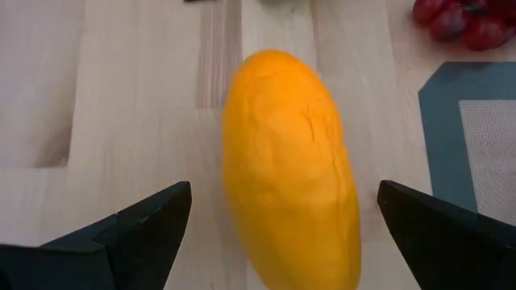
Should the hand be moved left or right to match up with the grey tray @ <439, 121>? right
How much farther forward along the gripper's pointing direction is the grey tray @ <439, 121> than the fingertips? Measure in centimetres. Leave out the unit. 5.4
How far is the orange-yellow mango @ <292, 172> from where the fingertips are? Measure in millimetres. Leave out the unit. 25
